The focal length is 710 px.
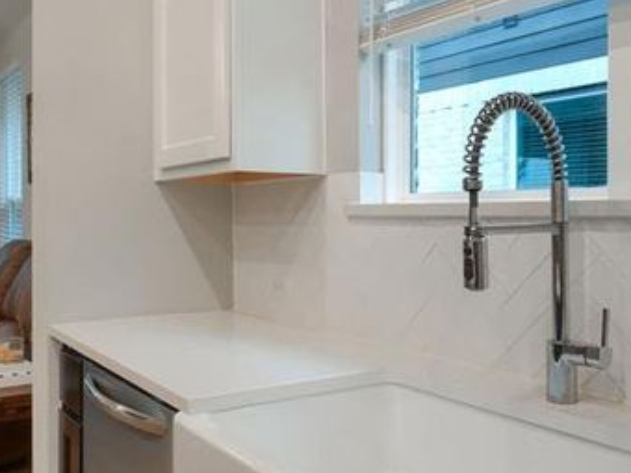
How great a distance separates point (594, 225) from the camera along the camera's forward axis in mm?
1291

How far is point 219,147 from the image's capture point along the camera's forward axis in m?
1.79

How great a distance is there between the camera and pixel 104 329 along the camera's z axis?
191cm

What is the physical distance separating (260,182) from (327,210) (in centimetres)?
34

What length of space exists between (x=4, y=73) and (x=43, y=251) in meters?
4.28

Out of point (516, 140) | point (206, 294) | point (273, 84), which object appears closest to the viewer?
point (516, 140)

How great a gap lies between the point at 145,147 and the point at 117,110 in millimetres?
140

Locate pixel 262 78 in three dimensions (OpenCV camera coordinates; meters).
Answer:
(-0.14, -0.41, 1.81)

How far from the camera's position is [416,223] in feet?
5.45

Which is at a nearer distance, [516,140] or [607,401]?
[607,401]

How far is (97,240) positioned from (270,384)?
975 millimetres

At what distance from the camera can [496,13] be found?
4.83 ft

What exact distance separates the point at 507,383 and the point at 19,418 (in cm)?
206

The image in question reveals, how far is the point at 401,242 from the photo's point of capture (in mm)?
1701

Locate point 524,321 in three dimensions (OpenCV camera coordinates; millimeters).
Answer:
(399, 163, 1399)

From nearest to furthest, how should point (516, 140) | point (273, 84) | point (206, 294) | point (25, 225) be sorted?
point (516, 140), point (273, 84), point (206, 294), point (25, 225)

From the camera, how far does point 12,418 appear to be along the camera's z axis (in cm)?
269

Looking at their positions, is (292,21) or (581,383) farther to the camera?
(292,21)

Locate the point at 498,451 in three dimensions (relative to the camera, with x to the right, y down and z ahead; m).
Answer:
(0.31, 0.37, 1.25)

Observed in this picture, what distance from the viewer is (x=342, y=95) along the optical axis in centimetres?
189

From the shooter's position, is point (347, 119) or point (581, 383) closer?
point (581, 383)

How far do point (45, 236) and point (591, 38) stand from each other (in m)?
1.52

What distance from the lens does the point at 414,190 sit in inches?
71.7
